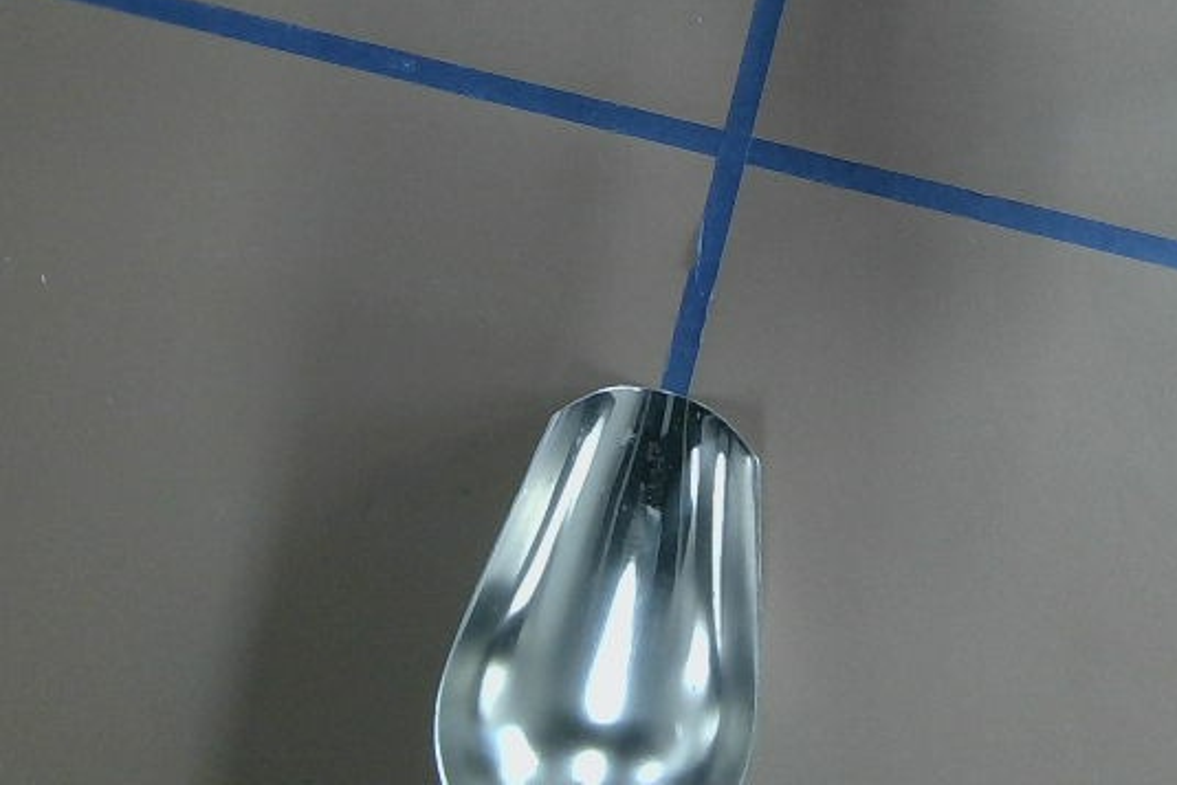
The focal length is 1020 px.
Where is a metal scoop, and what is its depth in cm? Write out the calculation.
Location: (603, 654)
Endpoints: (478, 586), (757, 586)
Size in the image = 757 − 478 = 279 px
Physical size ≈ 8.9 cm
Distance = focal length × physical size ÷ size in the image = 1020 × 8.9 ÷ 279 = 32.5 cm
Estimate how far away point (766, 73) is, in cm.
35.8
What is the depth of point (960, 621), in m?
0.350
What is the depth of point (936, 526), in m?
0.352
